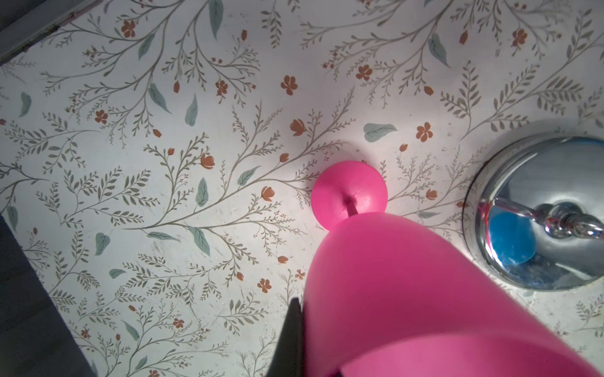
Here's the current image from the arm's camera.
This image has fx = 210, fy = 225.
The spot at (307, 131) and the spot at (113, 259): how much farther off is the second one? Answer: My estimate is 4.5 cm.
Work out how far the spot at (464, 206) is from the camera's viewpoint. Answer: Roughly 22.0 cm from the viewpoint.
Between the spot at (320, 174) and the spot at (389, 196), what's the distance? Answer: My estimate is 7.7 cm.
Range to the spot at (257, 196)? Answer: 23.7 cm or so.
How far away from the viewer does the spot at (258, 35) sit? Answer: Close to 20.9 cm.
What depth would a depth sensor at the camera report for the spot at (389, 196)? Answer: Depth: 22.5 cm.
